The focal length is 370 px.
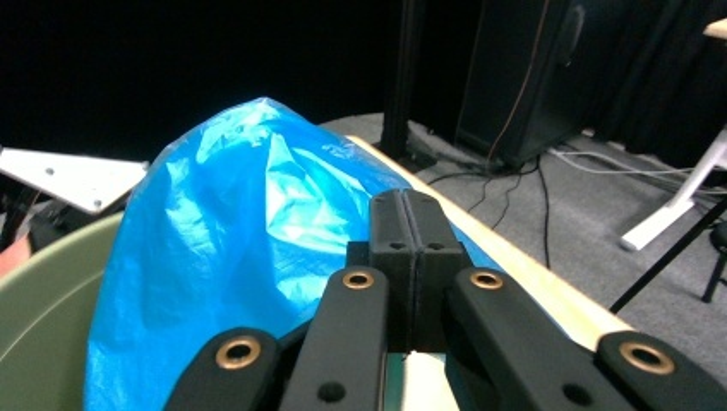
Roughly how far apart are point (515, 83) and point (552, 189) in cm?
53.8

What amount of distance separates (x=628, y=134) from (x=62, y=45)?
2.298 m

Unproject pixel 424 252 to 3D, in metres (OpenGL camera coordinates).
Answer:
(0.013, -0.010, -0.078)

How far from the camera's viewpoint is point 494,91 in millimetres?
1481

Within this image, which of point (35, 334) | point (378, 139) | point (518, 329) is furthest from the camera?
point (378, 139)

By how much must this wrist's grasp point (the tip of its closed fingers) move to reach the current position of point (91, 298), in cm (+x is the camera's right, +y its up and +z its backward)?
(-16.9, -4.9, -10.5)

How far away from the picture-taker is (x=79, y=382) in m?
0.213

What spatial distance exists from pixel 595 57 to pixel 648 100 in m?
0.382

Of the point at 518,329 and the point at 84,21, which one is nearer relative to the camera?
the point at 518,329

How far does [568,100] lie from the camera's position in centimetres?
164.7

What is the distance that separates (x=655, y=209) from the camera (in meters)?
1.563

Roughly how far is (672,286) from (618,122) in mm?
967

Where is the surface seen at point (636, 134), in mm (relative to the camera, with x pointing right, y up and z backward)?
(1348, 347, -1818)

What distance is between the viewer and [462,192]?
63.53 inches

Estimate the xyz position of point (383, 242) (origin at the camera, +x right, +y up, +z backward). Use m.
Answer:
(0.005, -0.008, -0.083)

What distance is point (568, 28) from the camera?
1.281 m

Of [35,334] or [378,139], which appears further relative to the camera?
[378,139]

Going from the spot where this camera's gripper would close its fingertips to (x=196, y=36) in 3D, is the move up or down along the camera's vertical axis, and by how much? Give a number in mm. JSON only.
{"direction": "up", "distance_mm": 522}

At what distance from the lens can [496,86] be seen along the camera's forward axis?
1.465 metres

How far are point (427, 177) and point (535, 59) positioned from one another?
62.9 centimetres

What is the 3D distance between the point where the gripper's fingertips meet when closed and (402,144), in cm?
163.2

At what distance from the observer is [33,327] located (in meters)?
0.195

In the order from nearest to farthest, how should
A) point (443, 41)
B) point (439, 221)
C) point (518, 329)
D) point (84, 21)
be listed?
point (518, 329), point (439, 221), point (84, 21), point (443, 41)

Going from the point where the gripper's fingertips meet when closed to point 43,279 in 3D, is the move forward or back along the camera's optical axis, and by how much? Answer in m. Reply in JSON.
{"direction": "forward", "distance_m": 0.086}

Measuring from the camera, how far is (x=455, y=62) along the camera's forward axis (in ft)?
4.929

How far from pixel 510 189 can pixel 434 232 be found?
168.5 centimetres

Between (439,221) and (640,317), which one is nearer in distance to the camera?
(439,221)
